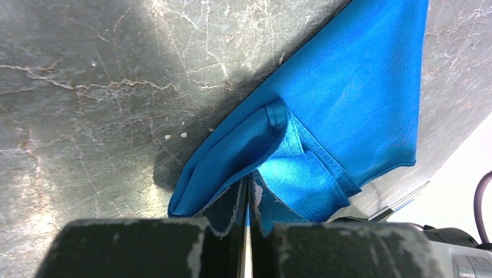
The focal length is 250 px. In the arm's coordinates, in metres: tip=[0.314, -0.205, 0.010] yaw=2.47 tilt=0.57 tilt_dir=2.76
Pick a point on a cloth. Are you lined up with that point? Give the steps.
Cloth: at (320, 130)
Where the gripper would land: (245, 169)
Gap right in the image ~ 0.058 m
Gap up in the image ~ 0.005 m
Image right, in the arm's axes = (cos(yaw), sin(yaw)) = (cos(2.47), sin(2.47)) = (-0.783, 0.622)
Image up, in the arm's axes = (-sin(yaw), cos(yaw)) = (-0.622, -0.783)
Move = gap right * image right + gap up * image up = 0.058 * (-0.783, 0.622) + 0.005 * (-0.622, -0.783) = (-0.049, 0.032) m
New position = tip + move = (0.314, -0.205) + (-0.049, 0.032) = (0.265, -0.173) m
Length of the move = sqrt((-0.049)**2 + 0.032**2) = 0.059 m
Lined up (within 0.02 m)? 0.059 >= 0.02, so no
